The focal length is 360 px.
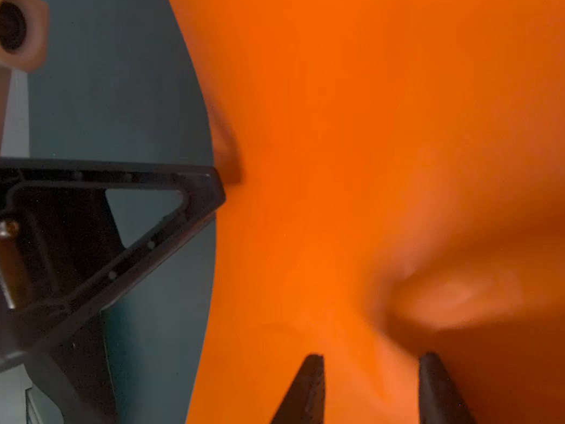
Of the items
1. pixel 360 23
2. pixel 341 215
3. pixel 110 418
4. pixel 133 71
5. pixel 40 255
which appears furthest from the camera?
pixel 110 418

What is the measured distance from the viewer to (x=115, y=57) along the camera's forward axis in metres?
0.326

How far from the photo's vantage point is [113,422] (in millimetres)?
384

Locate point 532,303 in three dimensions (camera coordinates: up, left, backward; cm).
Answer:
(-2.2, -6.4, -8.6)

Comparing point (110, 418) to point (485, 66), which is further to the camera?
point (110, 418)

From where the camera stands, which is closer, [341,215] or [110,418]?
[341,215]

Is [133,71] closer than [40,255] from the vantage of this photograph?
No

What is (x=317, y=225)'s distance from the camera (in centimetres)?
12.4

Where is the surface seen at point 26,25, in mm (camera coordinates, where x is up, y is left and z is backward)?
(67, 94, -154)

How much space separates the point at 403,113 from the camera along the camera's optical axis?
3.56 inches

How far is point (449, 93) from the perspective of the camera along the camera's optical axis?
0.261 feet

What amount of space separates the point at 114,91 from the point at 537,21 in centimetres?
33.4

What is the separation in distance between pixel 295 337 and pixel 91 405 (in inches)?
12.90

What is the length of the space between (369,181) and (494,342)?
0.054 metres

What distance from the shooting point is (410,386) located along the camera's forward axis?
0.374 ft

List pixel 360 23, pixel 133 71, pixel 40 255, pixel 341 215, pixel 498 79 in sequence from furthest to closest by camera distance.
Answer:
pixel 133 71 > pixel 40 255 > pixel 341 215 > pixel 360 23 > pixel 498 79

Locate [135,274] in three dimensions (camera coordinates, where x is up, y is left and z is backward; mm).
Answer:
(-20, 50, -147)

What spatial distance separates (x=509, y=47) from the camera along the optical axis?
67 mm

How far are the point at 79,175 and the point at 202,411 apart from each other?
113 mm

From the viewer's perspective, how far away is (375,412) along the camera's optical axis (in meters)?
0.124

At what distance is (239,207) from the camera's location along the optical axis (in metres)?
0.147

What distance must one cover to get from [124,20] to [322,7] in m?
0.255

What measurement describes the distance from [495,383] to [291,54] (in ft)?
0.354
